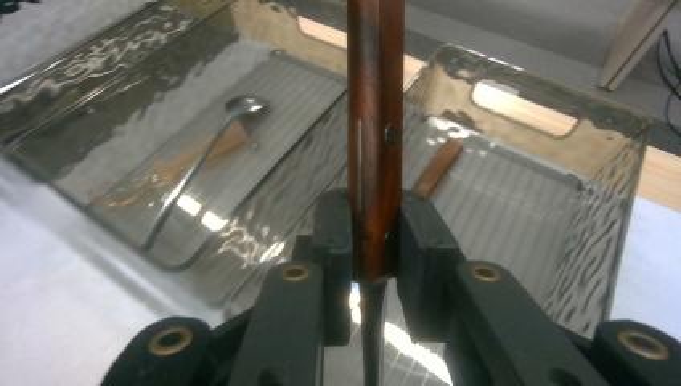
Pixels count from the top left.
Give me the depth of pixel (x=386, y=172). In centimetres, please. Reply in plain English.
The depth is 8.6 centimetres.
Range to pixel (x=376, y=156)? In centimetres, please. Reply in plain English.
Depth: 8.5 centimetres.
camera to the wooden-handled knife at (x=375, y=129) distance pls
In centimetres, please. Reply in plain English.
The camera is 8.4 centimetres from the wooden-handled knife at (x=375, y=129).
I want to know how far pixel (x=174, y=71) is from the wooden-handled knife at (x=375, y=129). In centimetres, please. Reply in plain English.
I get 27.3 centimetres.
Find the distance between pixel (x=570, y=118) and pixel (x=418, y=291). In centimetres, please. Reply in plain English.
That's roughly 26.4 centimetres.
camera to pixel (x=469, y=184) distance pls
In centimetres, please. Reply in plain English.
Roughly 29.7 centimetres from the viewpoint.
Depth of pixel (x=418, y=291) from the viewer? In centimetres, please. Reply in plain English.
About 7.4 centimetres from the camera.
What's the range from the camera to pixel (x=570, y=118)? In centimetres, please. Reply in plain English.
Looks like 26.8 centimetres.
